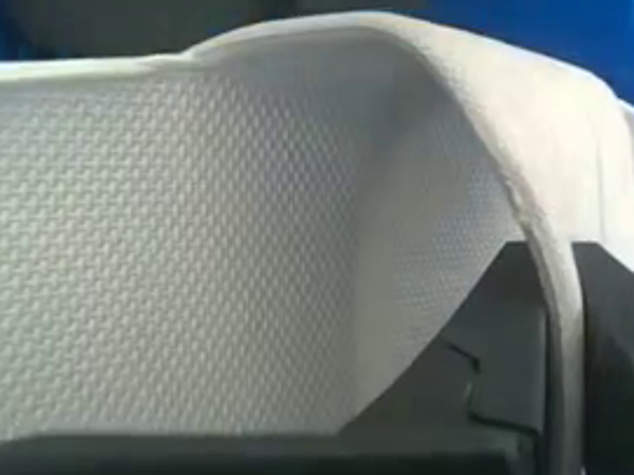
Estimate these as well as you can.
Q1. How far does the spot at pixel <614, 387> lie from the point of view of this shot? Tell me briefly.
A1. The camera is 2.9 in from the spot at pixel <614, 387>.

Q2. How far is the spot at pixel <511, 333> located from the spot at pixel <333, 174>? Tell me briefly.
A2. They're about 2.9 in apart.

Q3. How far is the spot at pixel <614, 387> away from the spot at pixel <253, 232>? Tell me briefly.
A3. That's roughly 3.1 in.

